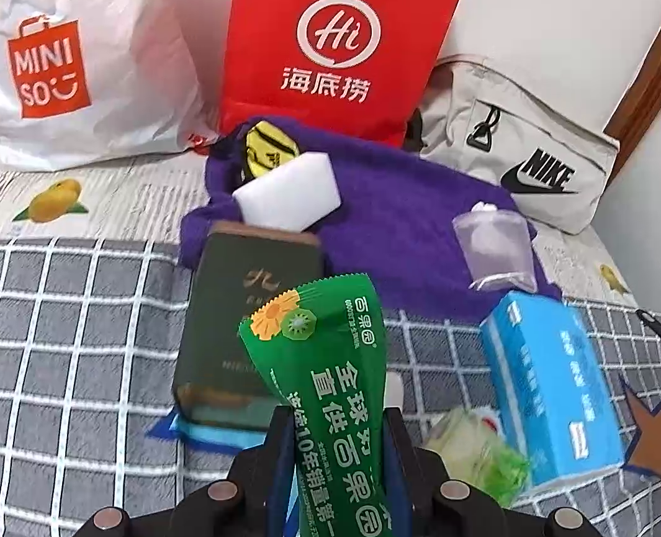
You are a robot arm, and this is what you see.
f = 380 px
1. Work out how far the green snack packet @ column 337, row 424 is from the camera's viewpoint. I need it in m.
0.104 meters.
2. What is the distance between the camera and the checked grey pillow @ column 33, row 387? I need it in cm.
19.2 centimeters.
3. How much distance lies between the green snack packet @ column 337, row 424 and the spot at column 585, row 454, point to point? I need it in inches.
8.5 inches.
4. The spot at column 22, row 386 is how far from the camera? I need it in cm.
19.0 centimeters.
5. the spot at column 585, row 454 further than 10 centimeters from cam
Yes.
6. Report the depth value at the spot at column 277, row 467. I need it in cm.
8.2 centimeters.
